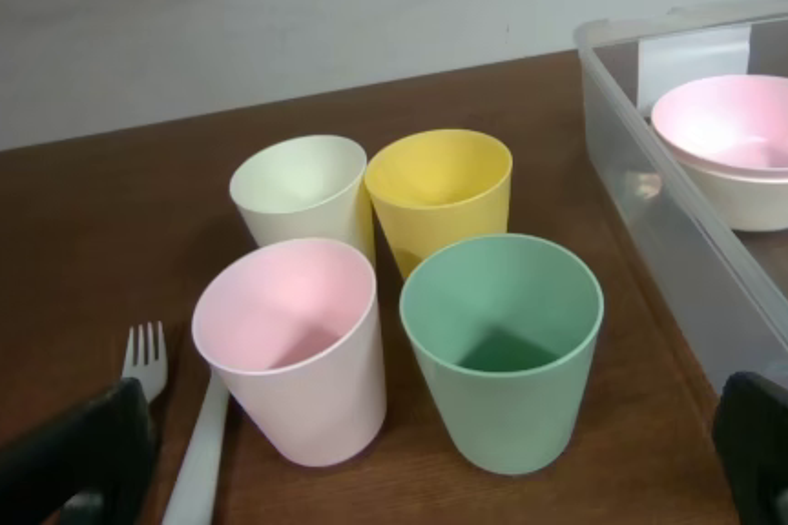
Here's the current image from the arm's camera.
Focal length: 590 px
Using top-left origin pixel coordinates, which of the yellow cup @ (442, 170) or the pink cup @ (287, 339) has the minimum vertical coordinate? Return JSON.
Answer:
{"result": "the yellow cup"}
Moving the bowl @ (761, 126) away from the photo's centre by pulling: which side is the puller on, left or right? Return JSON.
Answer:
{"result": "right"}
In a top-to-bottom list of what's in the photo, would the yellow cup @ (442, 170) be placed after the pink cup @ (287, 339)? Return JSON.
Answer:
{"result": "no"}
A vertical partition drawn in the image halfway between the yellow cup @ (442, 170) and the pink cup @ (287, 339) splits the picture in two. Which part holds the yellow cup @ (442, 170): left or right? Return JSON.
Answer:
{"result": "right"}
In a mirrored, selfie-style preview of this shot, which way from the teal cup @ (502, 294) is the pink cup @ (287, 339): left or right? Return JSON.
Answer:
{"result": "right"}
